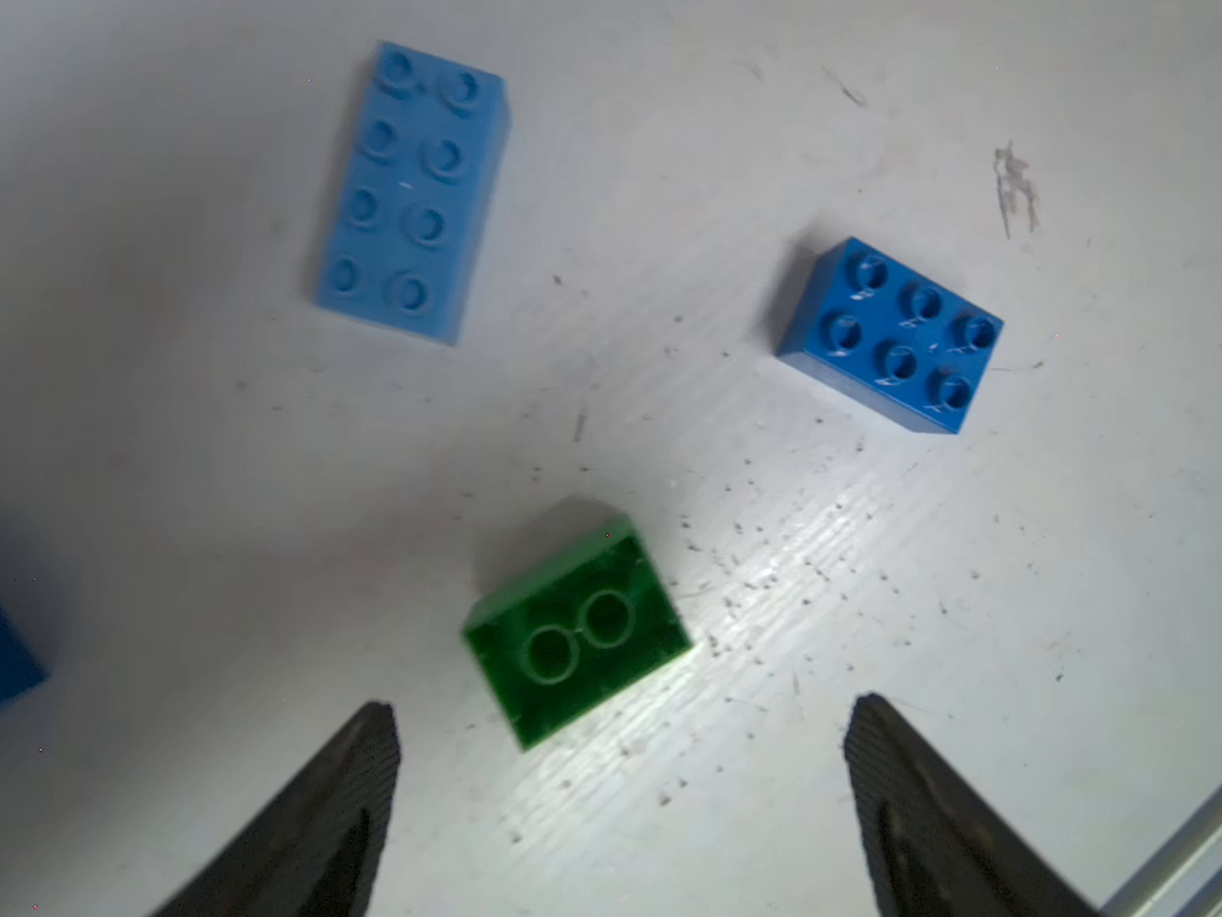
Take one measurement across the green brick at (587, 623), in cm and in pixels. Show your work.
Actual span ~ 4.7 cm
Edges: (490, 683), (658, 580)
Apparent span = sqrt((658 - 490)**2 + (683 - 580)**2) = 197 px
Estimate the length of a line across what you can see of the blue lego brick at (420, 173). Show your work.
Actual span ~ 6.3 cm
Edges: (383, 325), (448, 61)
Apparent span = sqrt((448 - 383)**2 + (325 - 61)**2) = 272 px
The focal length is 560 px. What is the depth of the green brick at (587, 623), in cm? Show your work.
Depth = focal length * actual span / apparent span = 560 * 4.7 / 197 = 13.4 cm
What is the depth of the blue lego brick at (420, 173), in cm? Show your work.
Depth = focal length * actual span / apparent span = 560 * 6.3 / 272 = 13.0 cm
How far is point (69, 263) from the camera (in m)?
0.15
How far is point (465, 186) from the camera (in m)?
0.14
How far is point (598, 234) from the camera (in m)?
0.16
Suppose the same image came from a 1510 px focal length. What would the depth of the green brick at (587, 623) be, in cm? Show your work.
Depth = focal length * actual span / apparent span = 1510 * 4.7 / 197 = 36.0 cm
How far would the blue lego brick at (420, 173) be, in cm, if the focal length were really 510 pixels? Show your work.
Depth = focal length * actual span / apparent span = 510 * 6.3 / 272 = 11.8 cm
